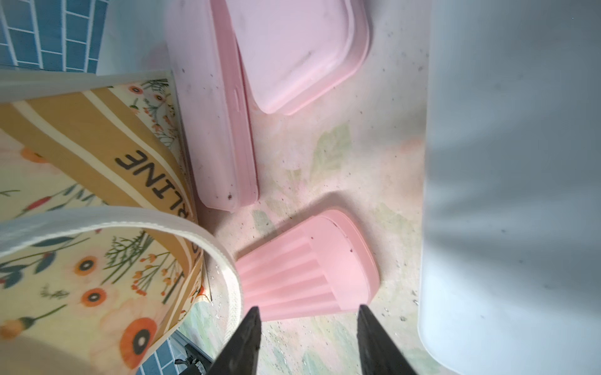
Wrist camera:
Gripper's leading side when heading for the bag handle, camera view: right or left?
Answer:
Left.
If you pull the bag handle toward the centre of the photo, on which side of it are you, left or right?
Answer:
Right.
